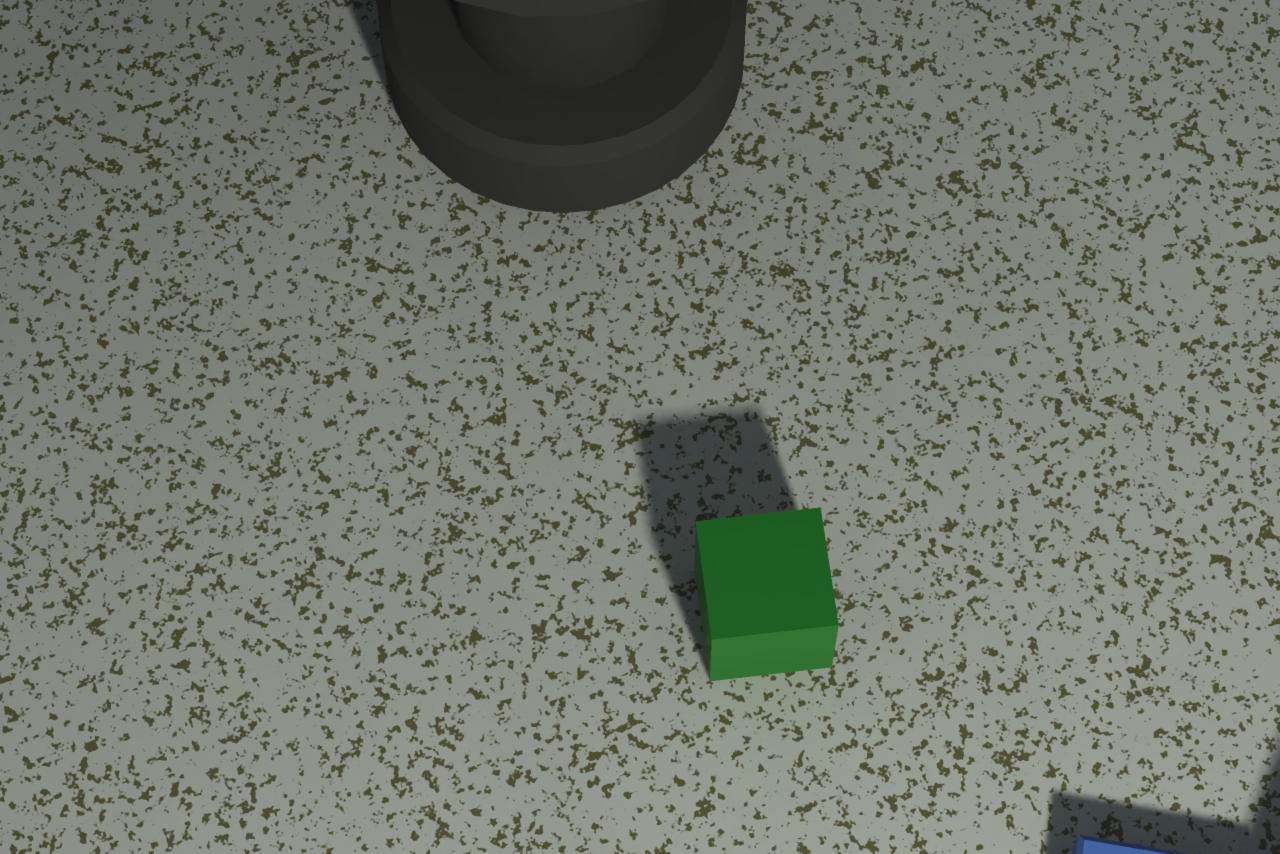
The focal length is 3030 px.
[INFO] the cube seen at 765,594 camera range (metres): 0.77
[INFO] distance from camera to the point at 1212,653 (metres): 0.79
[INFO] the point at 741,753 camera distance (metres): 0.78
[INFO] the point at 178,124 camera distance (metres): 0.86
